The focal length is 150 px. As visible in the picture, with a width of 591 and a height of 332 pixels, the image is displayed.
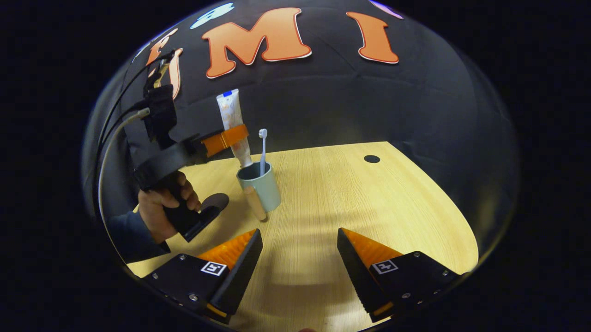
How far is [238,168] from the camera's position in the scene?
531 mm

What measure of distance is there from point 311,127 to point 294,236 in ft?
1.364

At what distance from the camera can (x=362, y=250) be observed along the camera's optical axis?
0.309 feet

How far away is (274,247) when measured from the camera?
226 millimetres

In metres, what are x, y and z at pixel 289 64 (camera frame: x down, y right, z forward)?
(-0.371, -0.021, 0.348)

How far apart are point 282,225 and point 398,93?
0.589 metres

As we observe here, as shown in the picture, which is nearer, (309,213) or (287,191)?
(309,213)

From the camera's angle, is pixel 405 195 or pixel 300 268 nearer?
pixel 300 268

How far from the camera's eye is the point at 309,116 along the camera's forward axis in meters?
0.482

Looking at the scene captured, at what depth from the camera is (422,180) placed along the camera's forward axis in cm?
29.3

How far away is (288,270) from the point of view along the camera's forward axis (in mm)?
180

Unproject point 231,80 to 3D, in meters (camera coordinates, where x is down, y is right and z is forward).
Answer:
(-0.350, -0.223, 0.384)

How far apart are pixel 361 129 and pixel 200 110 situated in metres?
0.641

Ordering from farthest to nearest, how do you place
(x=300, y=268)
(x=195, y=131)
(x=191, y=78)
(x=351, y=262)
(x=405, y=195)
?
(x=195, y=131), (x=191, y=78), (x=405, y=195), (x=300, y=268), (x=351, y=262)

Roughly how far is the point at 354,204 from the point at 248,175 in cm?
23.9

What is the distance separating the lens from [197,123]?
0.505 m

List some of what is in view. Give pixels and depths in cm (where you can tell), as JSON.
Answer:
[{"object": "toothpaste", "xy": [231, 110]}, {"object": "cup", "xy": [259, 186], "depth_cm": 27.2}, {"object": "toothbrush", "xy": [262, 152]}, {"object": "coaster", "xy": [215, 201], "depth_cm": 37.4}, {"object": "desktop", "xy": [351, 203], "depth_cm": 29.2}]

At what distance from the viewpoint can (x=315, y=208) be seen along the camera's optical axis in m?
0.299
